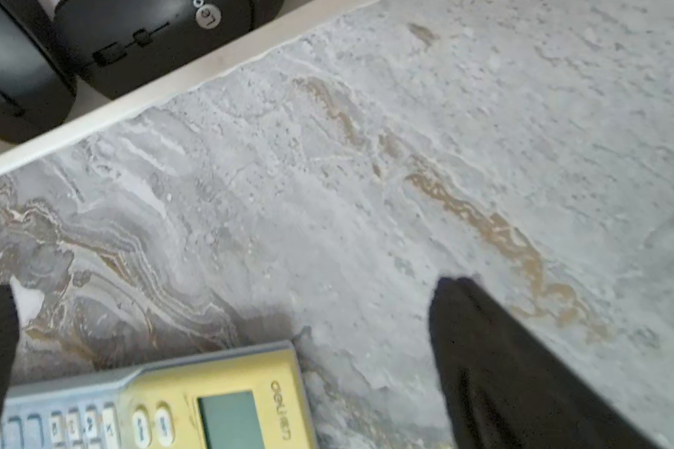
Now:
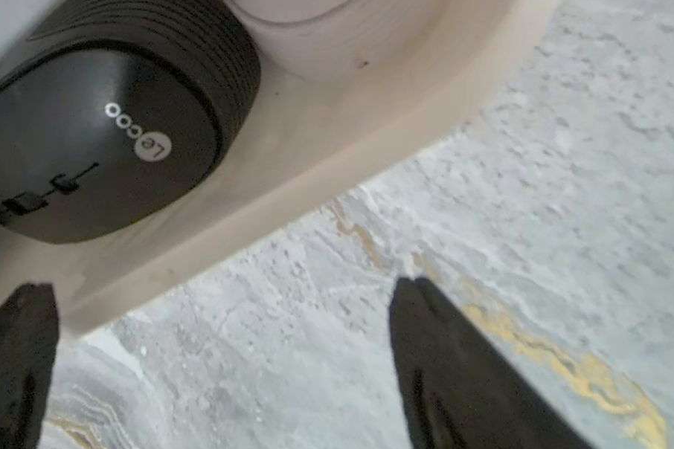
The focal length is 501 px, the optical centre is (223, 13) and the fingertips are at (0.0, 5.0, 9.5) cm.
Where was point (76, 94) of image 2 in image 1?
out of view
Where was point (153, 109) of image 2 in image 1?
out of view
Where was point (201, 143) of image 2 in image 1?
[240, 18]
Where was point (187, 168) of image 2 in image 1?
[228, 37]
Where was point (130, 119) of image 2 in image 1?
out of view
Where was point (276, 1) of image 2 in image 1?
out of view
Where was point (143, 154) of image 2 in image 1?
[200, 21]
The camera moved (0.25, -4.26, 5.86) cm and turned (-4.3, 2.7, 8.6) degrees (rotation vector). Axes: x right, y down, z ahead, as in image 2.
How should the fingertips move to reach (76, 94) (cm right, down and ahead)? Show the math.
In image 1: out of view, so can't triangulate
Depth by eye ≈ 12.1 cm
Right of the camera ≈ -3.6 cm
Down from the camera ≈ 1.8 cm
Offset = (right, down, depth) - fingertips = (-3.6, 1.8, 12.1) - (0.0, 5.0, 9.5) = (-3.6, -3.2, 2.6) cm
Is that point where the fingertips would close? no
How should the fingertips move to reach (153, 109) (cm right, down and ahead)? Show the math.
In image 1: out of view, so can't triangulate
Depth by eye ≈ 12.1 cm
Right of the camera = (x - centre x) × depth / focal length = (153 - 223) × 12.1 / 501 = -1.7 cm
Down from the camera = (y - centre y) × depth / focal length = (109 - 13) × 12.1 / 501 = 2.3 cm
Offset = (right, down, depth) - fingertips = (-1.7, 2.3, 12.1) - (0.0, 5.0, 9.5) = (-1.7, -2.7, 2.6) cm
Is that point where the fingertips would close? no
